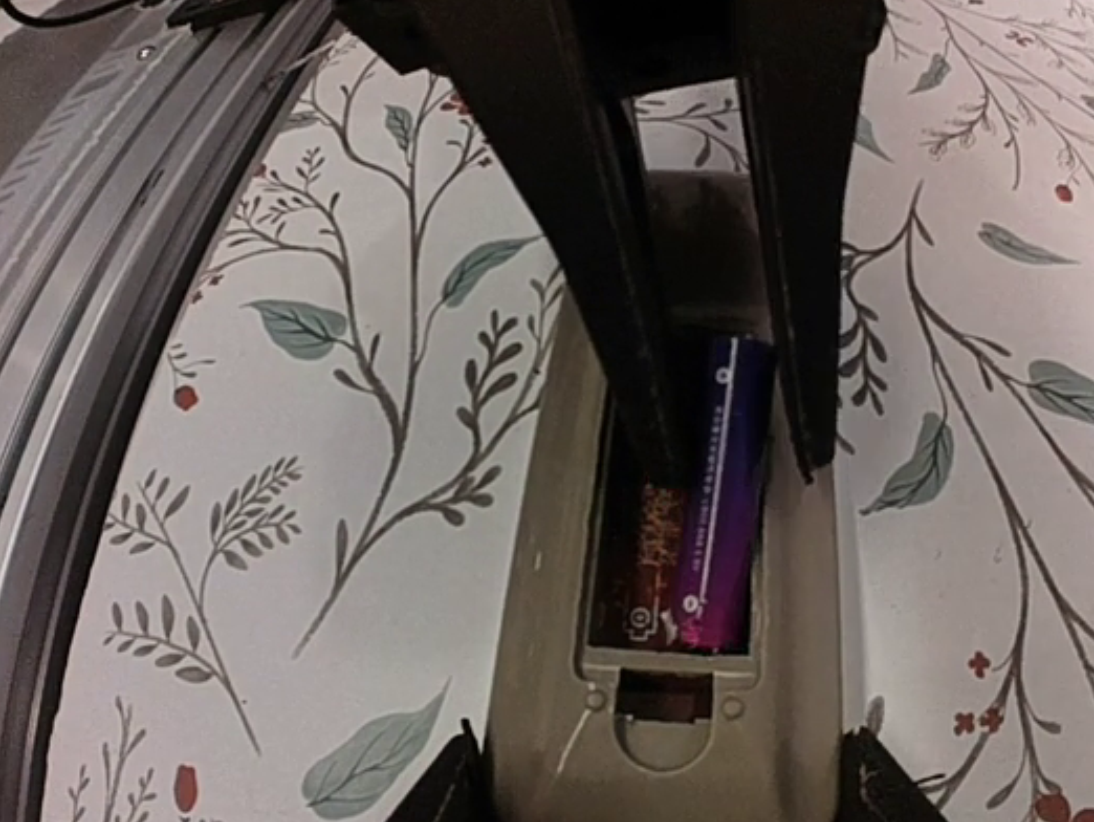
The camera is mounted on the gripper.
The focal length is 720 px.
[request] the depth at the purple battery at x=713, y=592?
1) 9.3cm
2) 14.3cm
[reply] 1)
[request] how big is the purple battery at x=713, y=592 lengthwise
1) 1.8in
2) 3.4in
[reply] 1)
